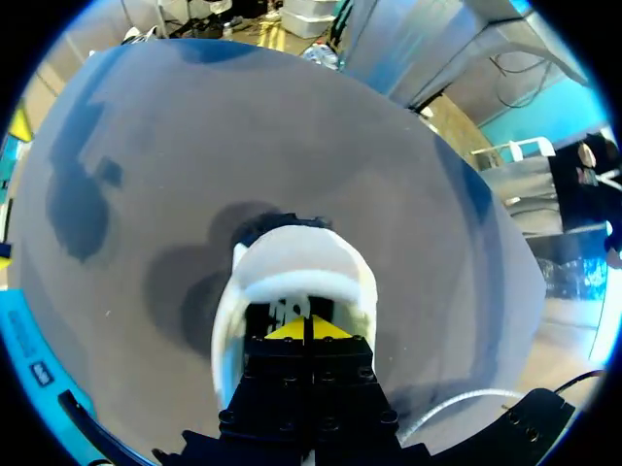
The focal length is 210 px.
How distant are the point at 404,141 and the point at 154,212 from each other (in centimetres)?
28.7

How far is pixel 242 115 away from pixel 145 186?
126 mm

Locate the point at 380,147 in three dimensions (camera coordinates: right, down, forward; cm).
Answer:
(7.9, -10.1, 20.4)

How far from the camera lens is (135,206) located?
5.97 inches

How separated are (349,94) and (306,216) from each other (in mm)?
168

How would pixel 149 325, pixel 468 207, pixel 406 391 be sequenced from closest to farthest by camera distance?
pixel 149 325 < pixel 406 391 < pixel 468 207

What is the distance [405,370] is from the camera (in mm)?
187

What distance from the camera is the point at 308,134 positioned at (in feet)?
0.622

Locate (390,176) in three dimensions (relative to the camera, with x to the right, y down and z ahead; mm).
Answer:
(86, -66, 202)

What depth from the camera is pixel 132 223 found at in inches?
5.90

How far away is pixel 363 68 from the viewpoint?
16.44 inches

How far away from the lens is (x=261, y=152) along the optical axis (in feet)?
0.589

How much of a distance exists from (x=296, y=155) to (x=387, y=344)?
8.37 inches

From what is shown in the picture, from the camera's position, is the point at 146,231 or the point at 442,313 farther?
the point at 442,313

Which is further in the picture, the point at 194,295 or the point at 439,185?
the point at 439,185

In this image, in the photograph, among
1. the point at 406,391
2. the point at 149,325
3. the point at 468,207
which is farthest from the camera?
the point at 468,207

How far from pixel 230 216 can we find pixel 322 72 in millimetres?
216

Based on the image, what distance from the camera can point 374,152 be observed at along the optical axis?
0.660 feet

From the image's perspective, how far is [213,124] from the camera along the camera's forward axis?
0.173 m

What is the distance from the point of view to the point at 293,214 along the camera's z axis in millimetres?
179

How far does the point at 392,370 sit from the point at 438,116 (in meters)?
1.883

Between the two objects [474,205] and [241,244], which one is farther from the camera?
[474,205]

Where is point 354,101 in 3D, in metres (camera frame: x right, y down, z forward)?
(0.054, -0.165, 0.205)
